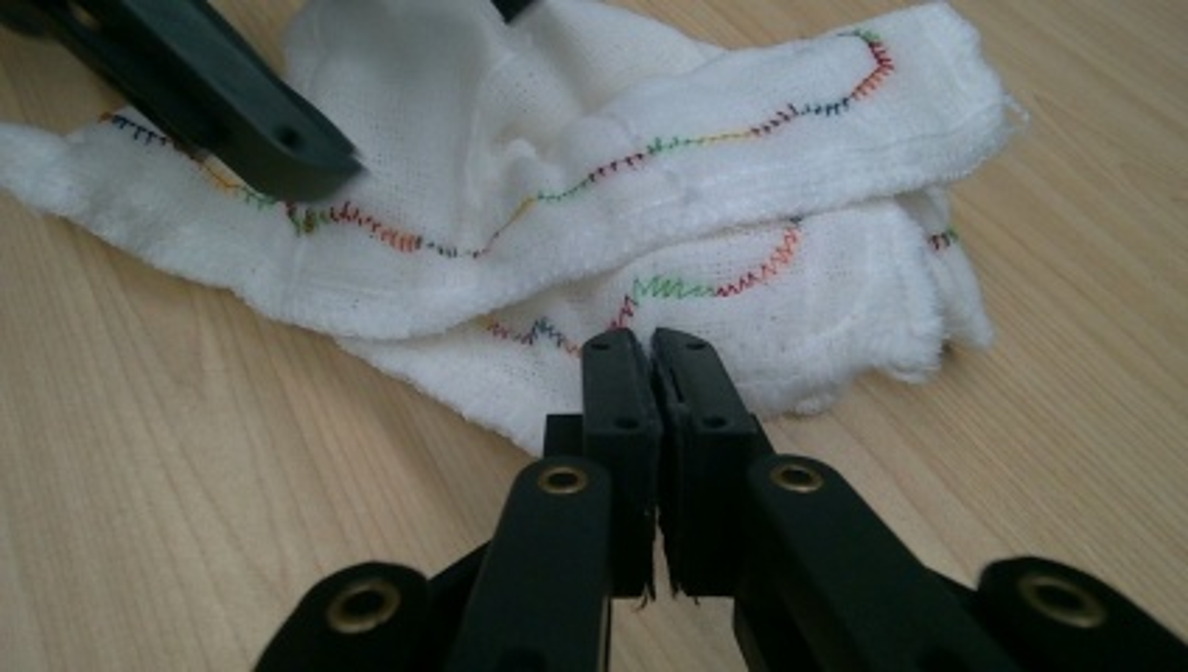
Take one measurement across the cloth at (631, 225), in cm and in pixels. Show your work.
Physical size ≈ 20.5 cm
Opposite edges: (82, 225), (948, 225)
Apparent size = 948 - 82 = 866 px
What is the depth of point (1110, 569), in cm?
14.5
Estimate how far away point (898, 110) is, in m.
0.123
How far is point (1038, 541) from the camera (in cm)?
14.7
